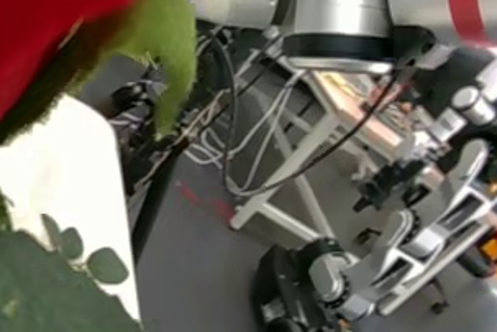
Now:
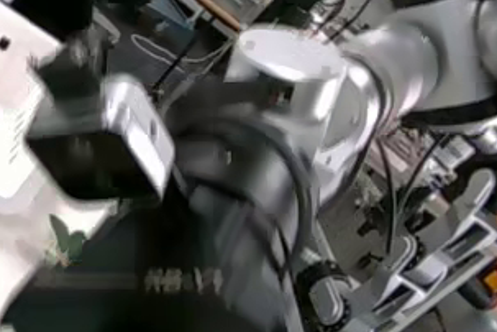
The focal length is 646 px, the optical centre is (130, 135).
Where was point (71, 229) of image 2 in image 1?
[62, 226]
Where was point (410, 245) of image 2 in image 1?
[406, 219]
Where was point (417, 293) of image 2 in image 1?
[415, 265]
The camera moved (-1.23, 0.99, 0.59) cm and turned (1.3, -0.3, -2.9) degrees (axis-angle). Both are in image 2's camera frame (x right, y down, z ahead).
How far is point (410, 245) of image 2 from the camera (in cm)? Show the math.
In image 1: (406, 219)
Lens distortion: small
Corrected for the turn = (406, 219) rotated by (-1.3, 0.3, 2.9) degrees = (406, 248)
Shift in x = 406 − 410 = -4 px, too small to triangulate
Depth by eye ≈ 217.2 cm
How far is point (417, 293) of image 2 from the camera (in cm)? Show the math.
In image 1: (415, 265)
Lens distortion: small
Corrected for the turn = (415, 265) rotated by (-1.3, 0.3, 2.9) degrees = (413, 295)
Shift in x = 413 − 417 = -4 px, too small to triangulate
Depth by eye ≈ 222.7 cm
